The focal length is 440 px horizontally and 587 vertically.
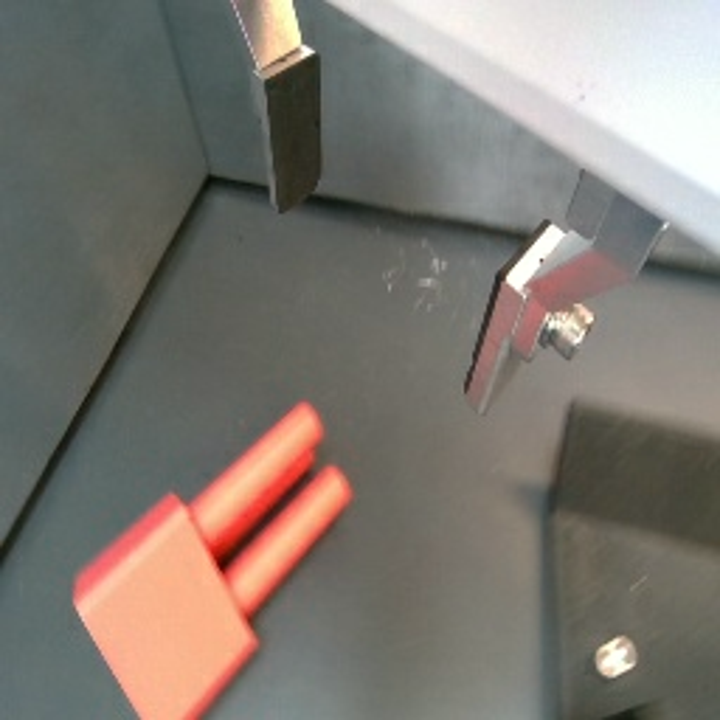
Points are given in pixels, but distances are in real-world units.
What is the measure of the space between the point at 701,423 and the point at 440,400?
140mm

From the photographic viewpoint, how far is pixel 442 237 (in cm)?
30.8

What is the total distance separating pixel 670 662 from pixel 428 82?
0.273 meters

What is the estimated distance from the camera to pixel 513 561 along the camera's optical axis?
0.668 feet

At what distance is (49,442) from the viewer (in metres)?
0.226

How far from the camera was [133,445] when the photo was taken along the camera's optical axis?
23.5cm

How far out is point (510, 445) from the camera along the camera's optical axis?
9.11 inches

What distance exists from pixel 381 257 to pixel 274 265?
0.072 m

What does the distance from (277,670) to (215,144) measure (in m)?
0.275

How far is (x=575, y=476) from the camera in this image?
202mm

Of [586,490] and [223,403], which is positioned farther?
[223,403]

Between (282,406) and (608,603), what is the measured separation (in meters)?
0.170

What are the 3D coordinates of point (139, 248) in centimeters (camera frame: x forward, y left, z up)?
(28.1, 13.6, 5.5)

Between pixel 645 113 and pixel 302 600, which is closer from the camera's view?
pixel 645 113

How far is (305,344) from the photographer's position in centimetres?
26.5

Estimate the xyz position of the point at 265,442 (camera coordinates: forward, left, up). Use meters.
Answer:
(0.187, 0.036, -0.025)

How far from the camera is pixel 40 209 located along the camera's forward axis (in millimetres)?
241

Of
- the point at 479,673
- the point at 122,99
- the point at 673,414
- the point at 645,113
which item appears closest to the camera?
the point at 645,113

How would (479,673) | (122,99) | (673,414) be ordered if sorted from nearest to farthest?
1. (479,673)
2. (673,414)
3. (122,99)

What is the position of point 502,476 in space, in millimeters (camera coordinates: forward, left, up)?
(223, -76, -43)

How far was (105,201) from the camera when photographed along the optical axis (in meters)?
0.270

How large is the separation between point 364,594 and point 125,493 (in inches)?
4.98

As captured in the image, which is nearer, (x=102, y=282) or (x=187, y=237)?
(x=102, y=282)
